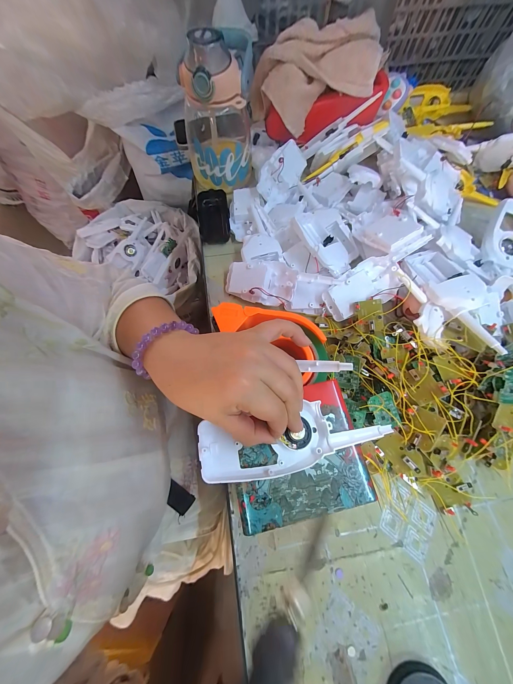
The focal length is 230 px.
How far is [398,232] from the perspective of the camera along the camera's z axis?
0.31 meters

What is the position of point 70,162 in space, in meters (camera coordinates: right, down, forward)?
(-0.580, -0.559, 0.724)

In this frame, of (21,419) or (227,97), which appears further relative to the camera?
(227,97)

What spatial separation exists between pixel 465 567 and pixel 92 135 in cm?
127.1

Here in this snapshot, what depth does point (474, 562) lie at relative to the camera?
0.837ft

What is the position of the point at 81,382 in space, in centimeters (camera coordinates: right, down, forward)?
(-15.4, 3.5, 20.4)

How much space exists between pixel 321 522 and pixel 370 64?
2.129 feet

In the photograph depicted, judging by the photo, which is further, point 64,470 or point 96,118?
point 96,118

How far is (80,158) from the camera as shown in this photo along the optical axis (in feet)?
2.41

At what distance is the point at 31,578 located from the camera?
154 millimetres

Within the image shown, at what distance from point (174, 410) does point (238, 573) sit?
0.655 ft

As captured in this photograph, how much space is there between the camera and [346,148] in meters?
0.41

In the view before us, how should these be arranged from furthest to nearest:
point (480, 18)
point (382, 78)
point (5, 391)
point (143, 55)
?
point (480, 18)
point (143, 55)
point (382, 78)
point (5, 391)

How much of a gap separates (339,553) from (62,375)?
1.090 ft

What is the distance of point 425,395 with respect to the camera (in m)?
0.28

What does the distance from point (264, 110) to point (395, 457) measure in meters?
0.64

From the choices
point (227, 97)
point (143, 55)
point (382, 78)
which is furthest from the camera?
point (143, 55)

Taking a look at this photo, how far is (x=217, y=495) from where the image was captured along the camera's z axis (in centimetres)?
34.7

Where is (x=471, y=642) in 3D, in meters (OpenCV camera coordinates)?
(0.217, 0.305, 0.236)

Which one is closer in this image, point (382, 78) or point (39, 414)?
point (39, 414)

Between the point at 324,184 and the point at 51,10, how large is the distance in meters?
0.61

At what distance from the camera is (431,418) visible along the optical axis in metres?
0.26

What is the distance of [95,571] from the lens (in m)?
0.18
